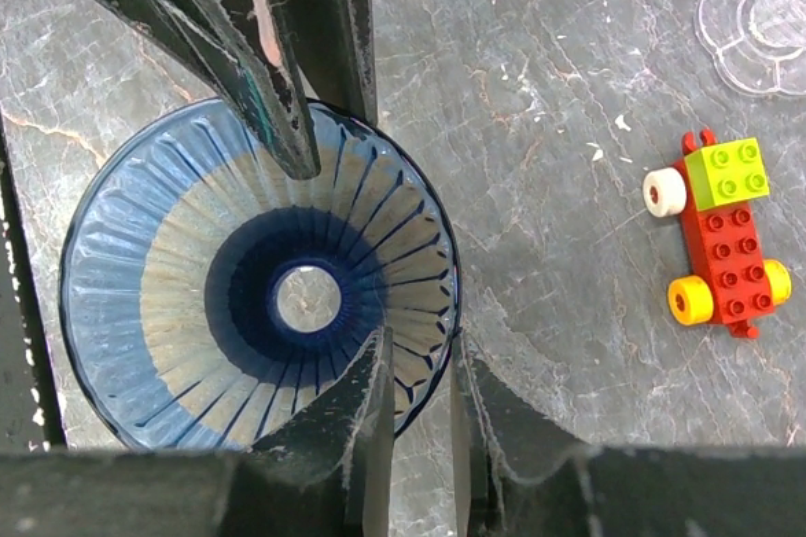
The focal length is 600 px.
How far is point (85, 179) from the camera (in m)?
0.33
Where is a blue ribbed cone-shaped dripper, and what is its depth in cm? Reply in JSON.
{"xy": [240, 268], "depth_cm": 18.5}
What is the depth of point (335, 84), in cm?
13.7
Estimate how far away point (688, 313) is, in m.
0.33
